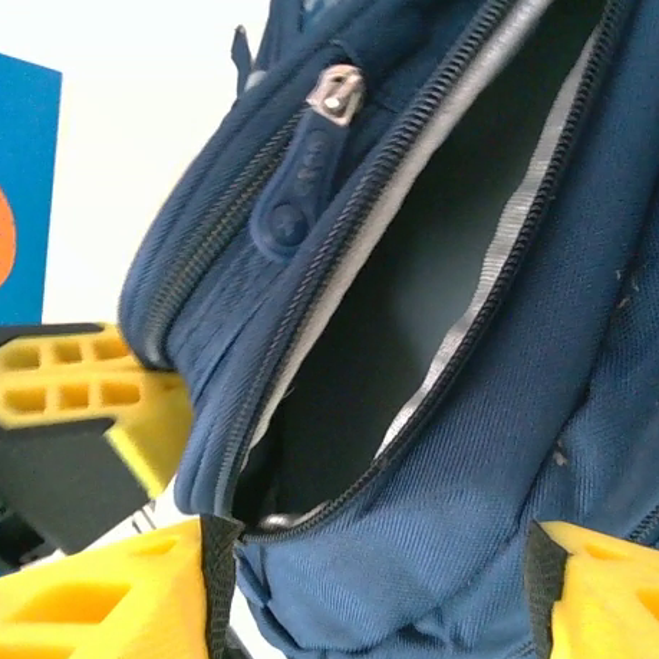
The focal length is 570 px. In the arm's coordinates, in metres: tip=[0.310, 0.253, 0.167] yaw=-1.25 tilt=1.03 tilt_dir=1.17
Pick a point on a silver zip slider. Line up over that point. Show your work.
Silver zip slider: at (335, 99)
Where the gripper would land: (522, 522)
Error right in the picture ≈ -0.010 m
Error up in the picture ≈ 0.083 m
Picture right, in the arm's axes = (cos(yaw), sin(yaw)) = (cos(-1.25), sin(-1.25)) = (0.315, -0.949)
Picture up, in the arm's axes = (-sin(yaw), cos(yaw)) = (0.949, 0.315)
Move = error right · picture right + error up · picture up = -0.010 · (0.315, -0.949) + 0.083 · (0.949, 0.315) = (0.076, 0.036) m
Goal = tip + move = (0.310, 0.253) + (0.076, 0.036) = (0.386, 0.289) m
Distance to move = √(0.076² + 0.036²) = 0.084 m
Lined up before moving (within 0.02 m)? 0.084 ≥ 0.02, so no
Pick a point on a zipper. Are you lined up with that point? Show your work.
Zipper: at (372, 183)
Where the gripper would land: (522, 522)
Error right in the picture ≈ -0.004 m
Error up in the picture ≈ 0.066 m
Picture right, in the arm's axes = (cos(yaw), sin(yaw)) = (cos(-1.25), sin(-1.25)) = (0.315, -0.949)
Picture up, in the arm's axes = (-sin(yaw), cos(yaw)) = (0.949, 0.315)
Move = error right · picture right + error up · picture up = -0.004 · (0.315, -0.949) + 0.066 · (0.949, 0.315) = (0.061, 0.025) m
Goal = tip + move = (0.310, 0.253) + (0.061, 0.025) = (0.371, 0.278) m
Distance to move = √(0.061² + 0.025²) = 0.066 m
Lined up (within 0.02 m)? 0.066 ≥ 0.02, so no
